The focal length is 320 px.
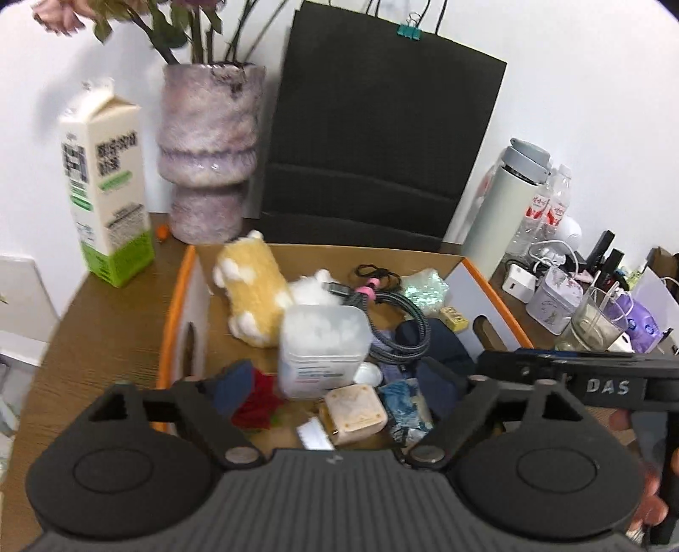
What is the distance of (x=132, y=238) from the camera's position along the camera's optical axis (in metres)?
0.308

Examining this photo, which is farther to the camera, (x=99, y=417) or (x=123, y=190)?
(x=123, y=190)

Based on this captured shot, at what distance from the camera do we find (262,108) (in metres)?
0.352

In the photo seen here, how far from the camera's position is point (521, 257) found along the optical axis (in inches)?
21.48

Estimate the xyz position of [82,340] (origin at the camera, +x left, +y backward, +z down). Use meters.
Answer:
(0.261, -0.247, 0.058)

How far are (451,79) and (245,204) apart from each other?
312 mm

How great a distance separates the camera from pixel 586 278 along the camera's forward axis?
0.593m

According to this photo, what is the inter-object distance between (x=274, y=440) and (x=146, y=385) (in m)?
0.126

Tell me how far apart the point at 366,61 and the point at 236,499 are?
37.0 cm

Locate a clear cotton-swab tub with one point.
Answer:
(323, 339)

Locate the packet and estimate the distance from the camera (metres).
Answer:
(402,407), 0.239 metres

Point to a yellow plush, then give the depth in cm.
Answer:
(254, 292), 26.7 cm

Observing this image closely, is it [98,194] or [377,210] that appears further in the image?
[377,210]

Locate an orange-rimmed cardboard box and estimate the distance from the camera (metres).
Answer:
[172,323], 0.213 metres

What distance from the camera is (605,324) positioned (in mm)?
309

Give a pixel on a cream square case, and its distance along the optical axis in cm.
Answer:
(353,407), 23.3 cm

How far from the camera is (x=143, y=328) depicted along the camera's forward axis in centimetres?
28.2

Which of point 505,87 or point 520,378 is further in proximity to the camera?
point 505,87

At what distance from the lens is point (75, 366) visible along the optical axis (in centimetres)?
22.4

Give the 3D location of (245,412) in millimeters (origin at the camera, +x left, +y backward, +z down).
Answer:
(68, -219, 97)

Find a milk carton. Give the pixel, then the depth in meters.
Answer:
[106, 187], 0.244 meters

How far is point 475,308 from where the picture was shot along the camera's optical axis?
34.6 cm

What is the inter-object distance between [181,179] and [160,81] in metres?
0.187
